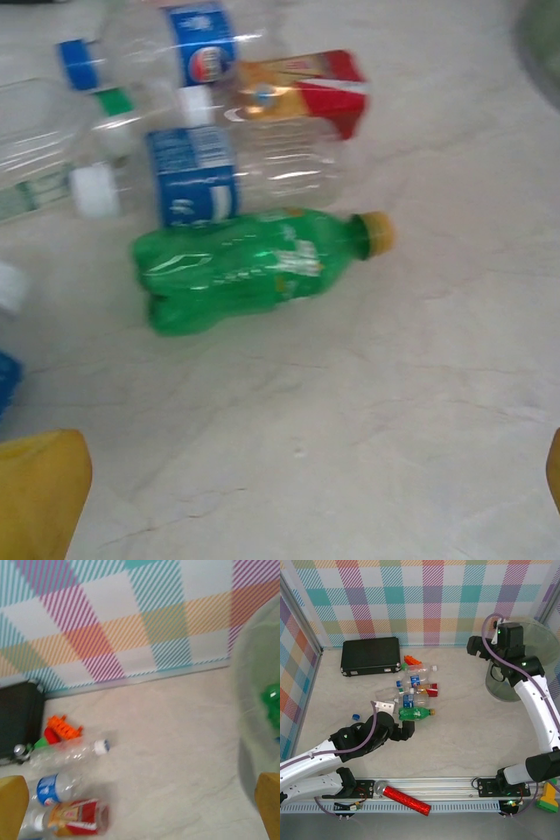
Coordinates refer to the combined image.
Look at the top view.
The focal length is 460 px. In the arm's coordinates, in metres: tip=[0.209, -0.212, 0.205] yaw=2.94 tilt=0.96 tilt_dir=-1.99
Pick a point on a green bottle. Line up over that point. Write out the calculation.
Green bottle: pixel (245, 269)
Spot straight below the gripper: (215, 493)
Gap right in the image ≈ -0.001 m
Gap up in the image ≈ 0.108 m
Image right, in the arm's axes = (cos(yaw), sin(yaw)) = (cos(2.94), sin(2.94)) = (-0.980, 0.200)
Image up, in the arm's axes = (-sin(yaw), cos(yaw)) = (-0.200, -0.980)
Move = gap right * image right + gap up * image up = -0.001 * (-0.980, 0.200) + 0.108 * (-0.200, -0.980) = (-0.021, -0.106) m
New position = tip + move = (0.209, -0.212) + (-0.021, -0.106) = (0.188, -0.318) m
Length of the move = sqrt((-0.021)^2 + (-0.106)^2) = 0.108 m
Already lined up (within 0.02 m)? 0.108 >= 0.02, so no
